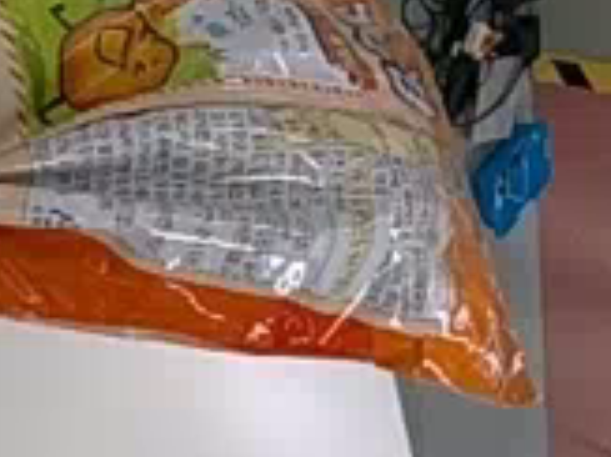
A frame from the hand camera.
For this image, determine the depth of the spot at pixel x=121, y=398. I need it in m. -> approximately 0.51 m
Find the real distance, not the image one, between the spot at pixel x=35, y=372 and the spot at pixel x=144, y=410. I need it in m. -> approximately 0.10 m
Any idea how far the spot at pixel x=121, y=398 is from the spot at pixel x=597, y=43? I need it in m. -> approximately 2.01 m
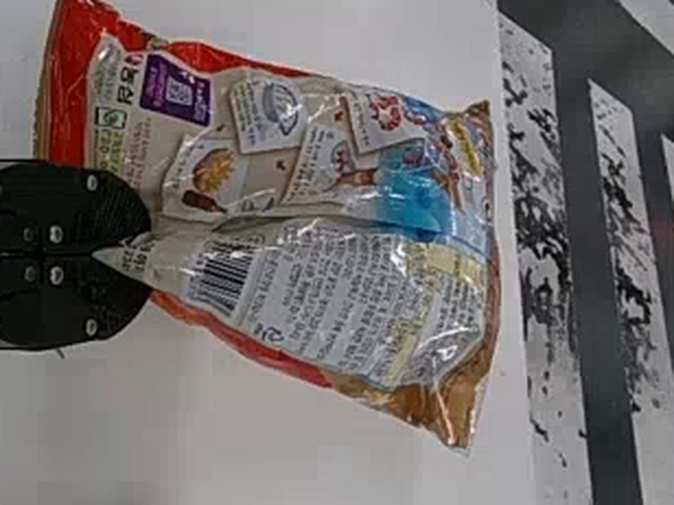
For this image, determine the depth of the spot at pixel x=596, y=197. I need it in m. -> approximately 2.27 m
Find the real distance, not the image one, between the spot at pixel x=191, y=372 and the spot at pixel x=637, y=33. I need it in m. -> approximately 3.79 m
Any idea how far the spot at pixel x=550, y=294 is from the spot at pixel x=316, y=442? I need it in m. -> approximately 1.75 m
